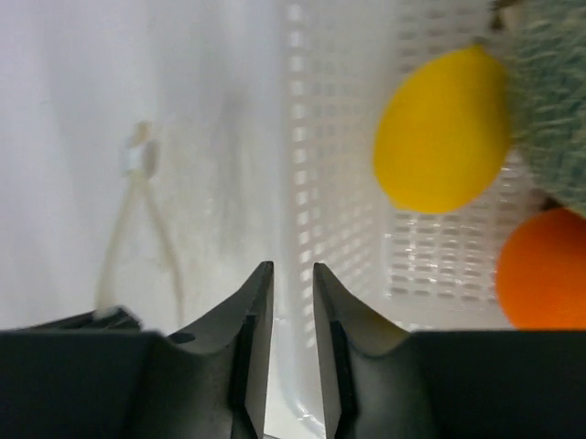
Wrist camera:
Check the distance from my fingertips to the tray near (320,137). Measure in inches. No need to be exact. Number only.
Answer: 5
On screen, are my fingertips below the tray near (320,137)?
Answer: yes
